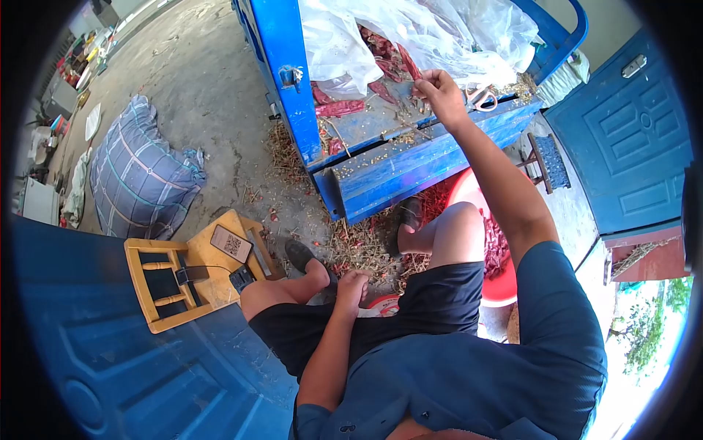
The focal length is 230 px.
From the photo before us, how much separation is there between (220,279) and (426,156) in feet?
2.42

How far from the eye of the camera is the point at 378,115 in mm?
460

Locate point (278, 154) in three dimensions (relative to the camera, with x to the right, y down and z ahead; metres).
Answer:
(-0.387, -0.311, 1.030)

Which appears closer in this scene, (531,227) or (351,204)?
(531,227)

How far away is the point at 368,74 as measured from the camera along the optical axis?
33.3cm

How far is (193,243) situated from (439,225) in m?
0.82

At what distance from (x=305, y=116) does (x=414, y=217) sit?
769mm

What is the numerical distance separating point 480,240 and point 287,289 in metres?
0.51

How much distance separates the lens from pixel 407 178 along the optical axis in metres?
0.61

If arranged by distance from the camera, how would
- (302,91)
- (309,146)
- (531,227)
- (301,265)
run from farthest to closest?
(301,265) → (309,146) → (531,227) → (302,91)

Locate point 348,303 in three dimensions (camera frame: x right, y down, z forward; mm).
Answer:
(-18, 193, 484)

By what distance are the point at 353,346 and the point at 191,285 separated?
1.907ft

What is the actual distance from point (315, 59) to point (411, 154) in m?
0.29

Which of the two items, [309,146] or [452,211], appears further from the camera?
[452,211]

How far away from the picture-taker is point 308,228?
3.239ft

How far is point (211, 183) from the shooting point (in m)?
0.99

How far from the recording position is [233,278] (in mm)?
599

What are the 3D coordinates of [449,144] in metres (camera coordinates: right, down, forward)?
(0.249, -0.197, 0.547)

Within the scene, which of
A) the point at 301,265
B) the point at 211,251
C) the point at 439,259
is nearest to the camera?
the point at 439,259

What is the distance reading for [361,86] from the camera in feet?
1.15

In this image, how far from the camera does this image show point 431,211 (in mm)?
1023

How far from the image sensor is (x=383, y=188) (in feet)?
1.89

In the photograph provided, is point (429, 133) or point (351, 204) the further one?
point (351, 204)
